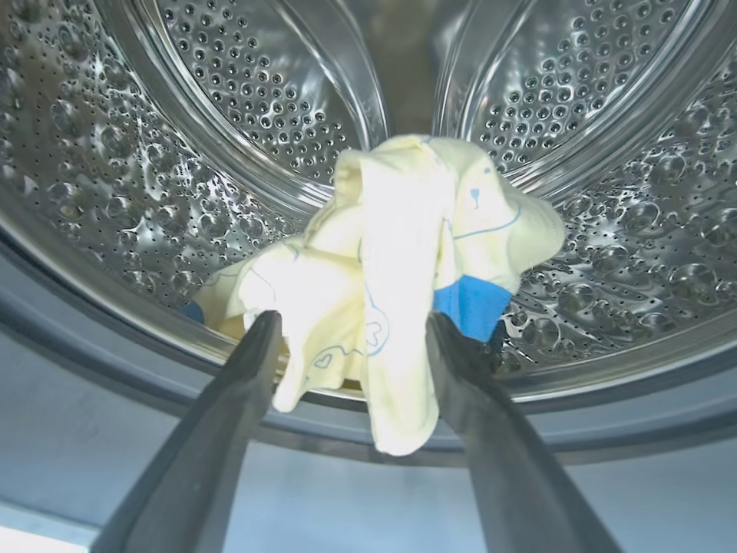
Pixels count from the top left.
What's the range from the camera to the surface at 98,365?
Approx. 160 mm.
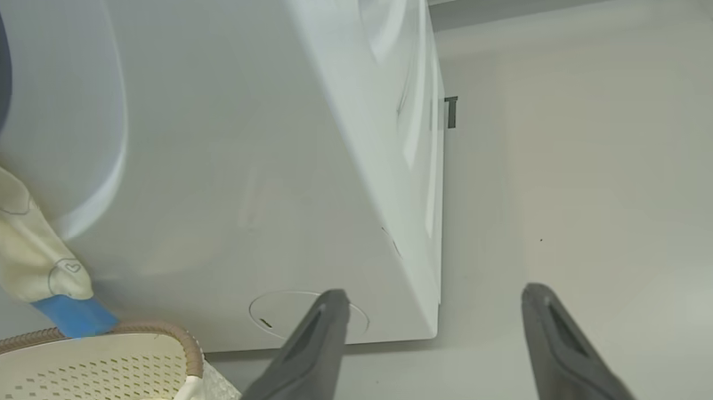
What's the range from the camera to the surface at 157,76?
Approx. 231 mm.
